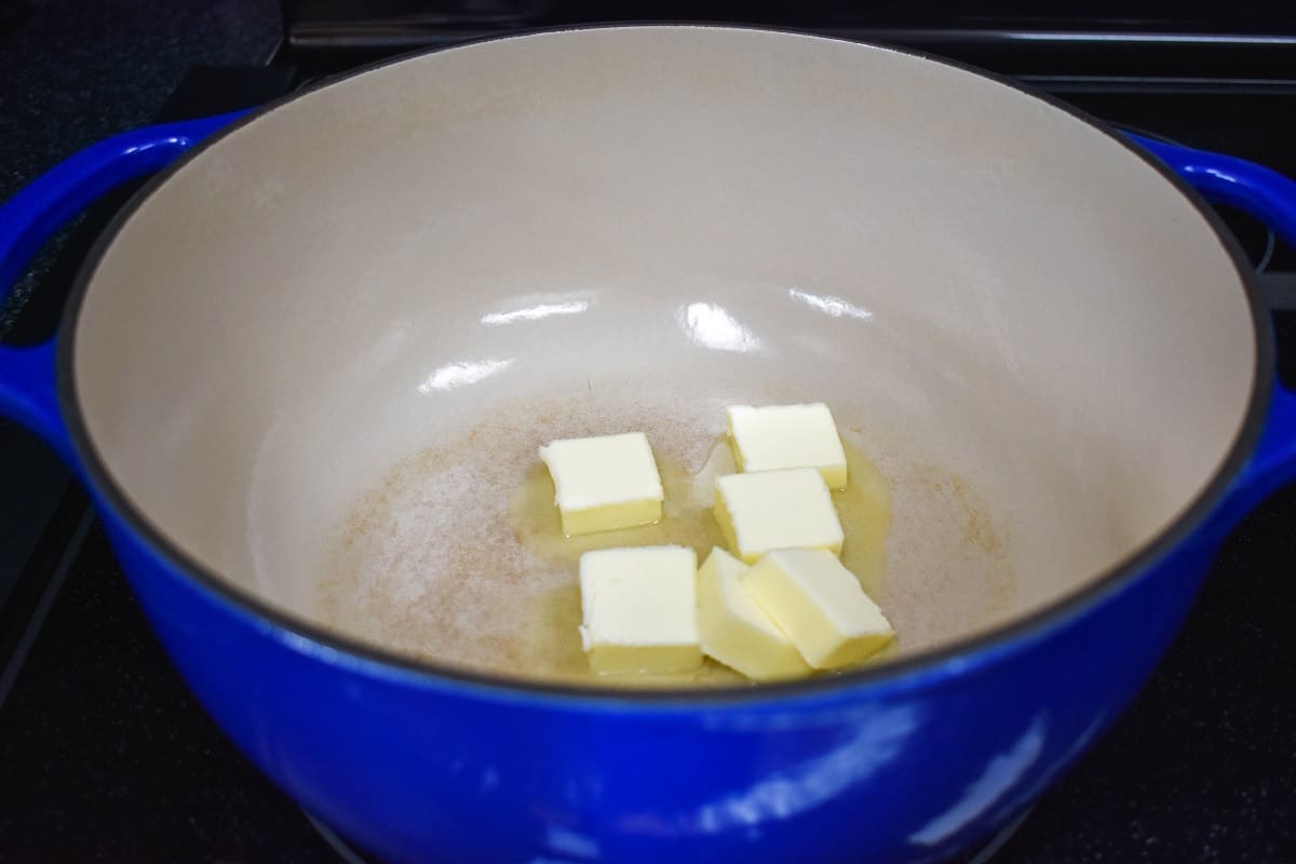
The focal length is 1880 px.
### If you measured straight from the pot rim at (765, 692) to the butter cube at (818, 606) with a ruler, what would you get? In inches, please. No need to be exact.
5 inches.

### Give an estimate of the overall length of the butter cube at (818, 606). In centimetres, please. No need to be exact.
4 centimetres.

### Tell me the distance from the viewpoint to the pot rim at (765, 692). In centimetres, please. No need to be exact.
34 centimetres.

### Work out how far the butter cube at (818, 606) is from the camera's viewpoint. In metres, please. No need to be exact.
0.46 metres.

